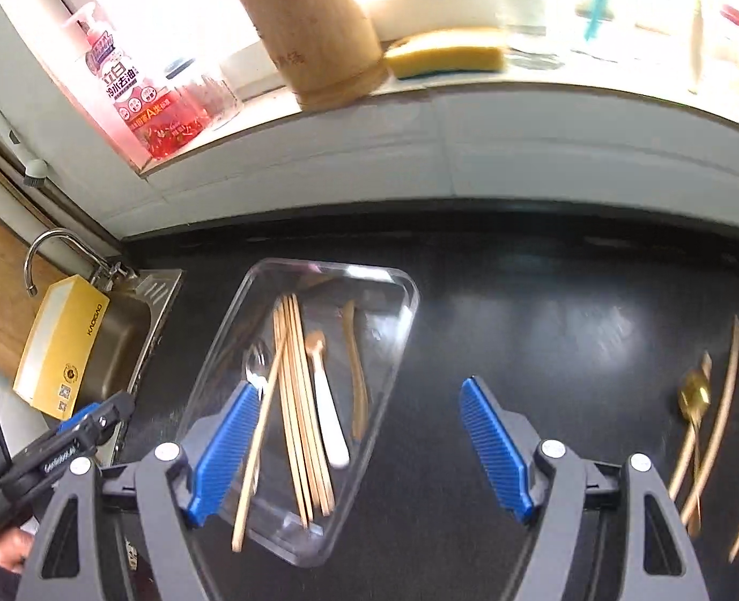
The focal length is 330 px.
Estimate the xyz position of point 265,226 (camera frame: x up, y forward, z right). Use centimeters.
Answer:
(10.4, 44.0, -14.6)

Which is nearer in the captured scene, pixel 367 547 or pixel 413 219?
pixel 367 547

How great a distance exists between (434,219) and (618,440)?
0.953ft

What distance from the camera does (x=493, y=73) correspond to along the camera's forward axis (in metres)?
0.207

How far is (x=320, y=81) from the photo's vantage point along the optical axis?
0.755 ft

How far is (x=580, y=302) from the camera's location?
0.271 m

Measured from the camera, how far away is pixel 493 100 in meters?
0.219

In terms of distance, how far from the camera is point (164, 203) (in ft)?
1.507

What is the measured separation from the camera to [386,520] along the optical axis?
0.771 feet

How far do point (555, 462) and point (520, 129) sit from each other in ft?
0.867

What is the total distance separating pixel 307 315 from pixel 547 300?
0.254 meters

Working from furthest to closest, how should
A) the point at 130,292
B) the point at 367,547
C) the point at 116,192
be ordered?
1. the point at 130,292
2. the point at 116,192
3. the point at 367,547

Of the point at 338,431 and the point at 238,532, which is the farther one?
the point at 338,431

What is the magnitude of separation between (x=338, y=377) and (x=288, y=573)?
21.1cm

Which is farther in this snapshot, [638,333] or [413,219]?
[413,219]

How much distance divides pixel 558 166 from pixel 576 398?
21.0 centimetres

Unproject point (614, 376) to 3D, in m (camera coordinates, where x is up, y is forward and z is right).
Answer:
(-0.067, 0.227, 0.218)

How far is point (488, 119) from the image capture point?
0.237 m

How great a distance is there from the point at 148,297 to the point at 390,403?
0.487 metres

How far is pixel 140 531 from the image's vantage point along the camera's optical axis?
0.284m

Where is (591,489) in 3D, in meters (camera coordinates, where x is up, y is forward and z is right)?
(-0.050, 0.062, 0.059)

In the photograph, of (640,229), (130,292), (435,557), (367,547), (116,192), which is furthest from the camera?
(130,292)

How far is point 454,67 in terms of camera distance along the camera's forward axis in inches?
8.43
